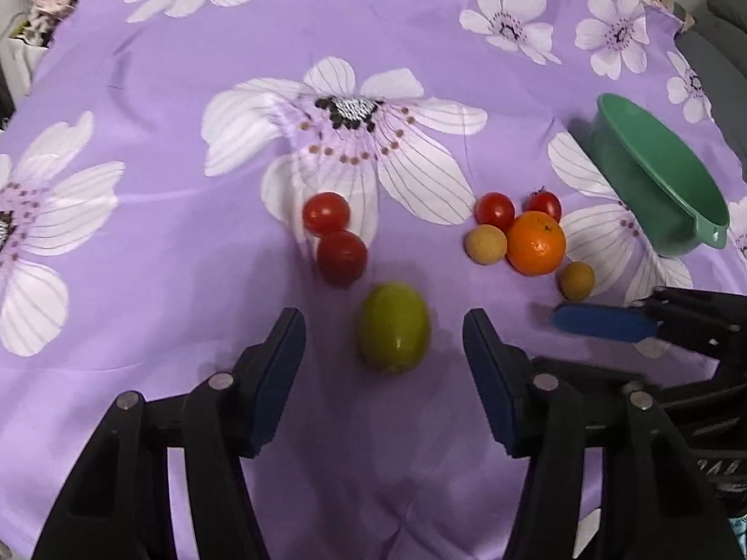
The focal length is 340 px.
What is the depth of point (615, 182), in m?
0.257
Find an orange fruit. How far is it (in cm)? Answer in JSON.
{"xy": [537, 241], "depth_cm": 19.6}
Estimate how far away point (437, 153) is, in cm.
26.0
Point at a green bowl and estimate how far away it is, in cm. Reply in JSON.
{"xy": [679, 206], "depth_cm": 20.4}
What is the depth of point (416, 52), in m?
0.387
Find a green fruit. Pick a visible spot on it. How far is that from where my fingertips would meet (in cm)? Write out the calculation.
Where the fingertips would meet: pixel (389, 318), depth: about 13.1 cm
Green fruit: pixel (393, 316), depth: about 14.6 cm
Forward = object depth - fingertip depth = 14.6 - 13.1 = 1.5 cm
Right of the fingertips: about 0.2 cm
Down from the fingertips: about 0.3 cm
Distance = sqrt(forward^2 + right^2 + down^2) = sqrt(1.5^2 + 0.2^2 + 0.3^2) = 1.5 cm
